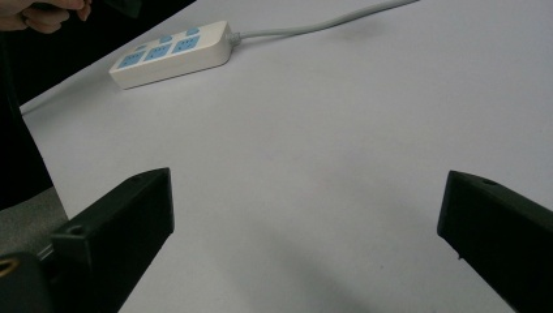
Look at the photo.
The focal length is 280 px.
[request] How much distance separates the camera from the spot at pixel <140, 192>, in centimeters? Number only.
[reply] 7.8
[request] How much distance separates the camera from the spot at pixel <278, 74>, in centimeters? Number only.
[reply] 29.7
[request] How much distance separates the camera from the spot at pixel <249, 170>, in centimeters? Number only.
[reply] 22.5
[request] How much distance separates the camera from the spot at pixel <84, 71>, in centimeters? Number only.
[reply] 50.2
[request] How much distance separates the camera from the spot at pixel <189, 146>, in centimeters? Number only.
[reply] 26.7
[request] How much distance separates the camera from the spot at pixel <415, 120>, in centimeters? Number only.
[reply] 20.6
